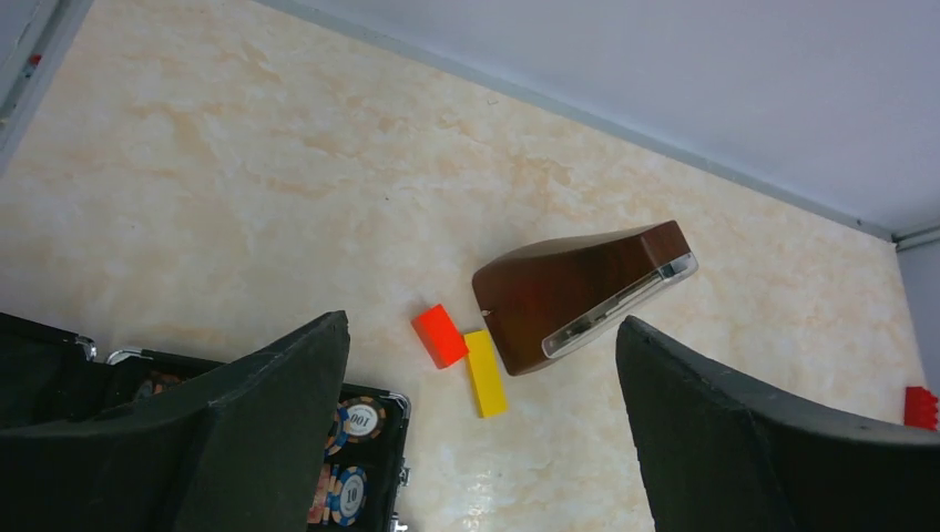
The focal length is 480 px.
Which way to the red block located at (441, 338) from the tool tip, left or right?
left
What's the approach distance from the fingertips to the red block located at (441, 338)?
approx. 13.7cm
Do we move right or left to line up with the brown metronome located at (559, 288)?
right
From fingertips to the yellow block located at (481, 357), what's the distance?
approx. 29.2cm
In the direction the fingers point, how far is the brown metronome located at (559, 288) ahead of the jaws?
approx. 14.1cm
